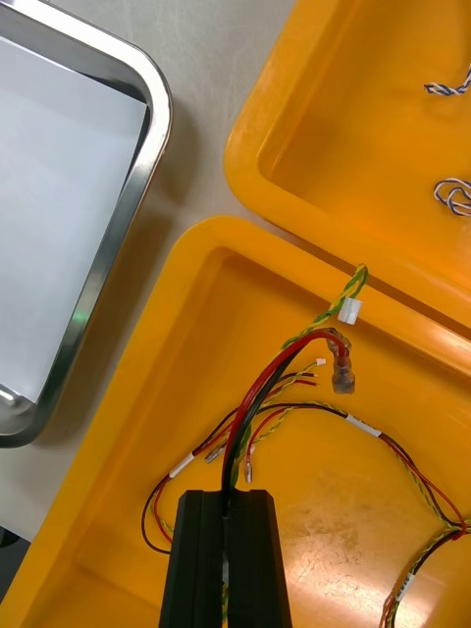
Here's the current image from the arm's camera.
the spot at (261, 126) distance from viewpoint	17.0 cm.
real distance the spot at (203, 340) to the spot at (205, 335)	0.4 cm.
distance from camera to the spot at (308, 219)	17.5 cm.
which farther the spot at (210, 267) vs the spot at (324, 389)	The spot at (324, 389).
